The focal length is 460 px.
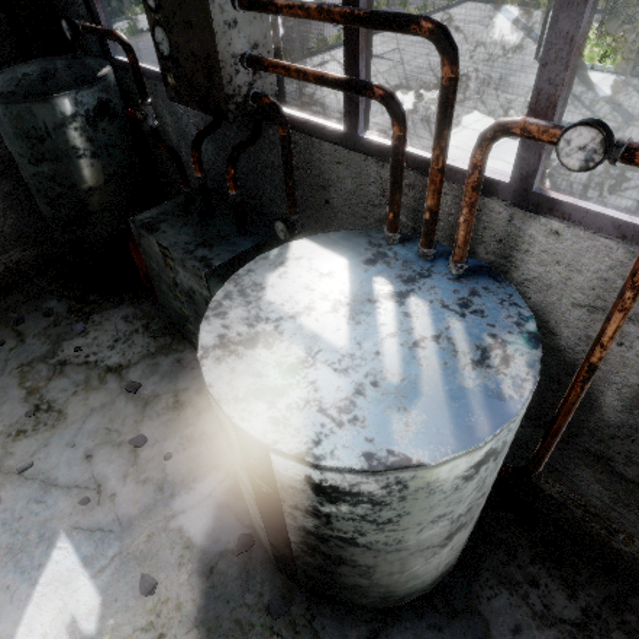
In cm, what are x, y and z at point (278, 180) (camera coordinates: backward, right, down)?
(-435, -38, -129)

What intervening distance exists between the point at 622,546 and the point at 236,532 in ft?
10.1

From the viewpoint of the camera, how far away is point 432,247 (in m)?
3.15

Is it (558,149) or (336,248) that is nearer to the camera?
(558,149)

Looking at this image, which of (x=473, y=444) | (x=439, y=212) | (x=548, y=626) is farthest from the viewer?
(x=548, y=626)

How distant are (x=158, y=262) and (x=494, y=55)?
1344 centimetres

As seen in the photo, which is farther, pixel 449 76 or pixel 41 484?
pixel 41 484

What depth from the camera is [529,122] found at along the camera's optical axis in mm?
2289

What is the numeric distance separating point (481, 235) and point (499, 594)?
109 inches

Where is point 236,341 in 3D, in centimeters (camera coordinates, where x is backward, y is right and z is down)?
(-272, -49, 13)

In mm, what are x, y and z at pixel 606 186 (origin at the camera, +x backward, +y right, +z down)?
(-8249, 4919, -2275)

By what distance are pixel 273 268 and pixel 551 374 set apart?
2050mm

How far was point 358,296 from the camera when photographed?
2.97m

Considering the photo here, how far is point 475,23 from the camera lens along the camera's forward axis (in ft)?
55.4

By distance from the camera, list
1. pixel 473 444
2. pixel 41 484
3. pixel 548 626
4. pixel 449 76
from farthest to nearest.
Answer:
pixel 41 484 → pixel 548 626 → pixel 449 76 → pixel 473 444

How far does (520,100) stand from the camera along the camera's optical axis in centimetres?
1136

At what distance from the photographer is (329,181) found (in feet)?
12.6

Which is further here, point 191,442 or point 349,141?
point 191,442

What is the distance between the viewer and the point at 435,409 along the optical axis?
231 centimetres

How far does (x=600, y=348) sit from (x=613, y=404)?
0.65 metres

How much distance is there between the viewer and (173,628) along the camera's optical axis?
3.49 meters

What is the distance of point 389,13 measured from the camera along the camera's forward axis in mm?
2521

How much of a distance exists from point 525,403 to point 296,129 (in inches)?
109
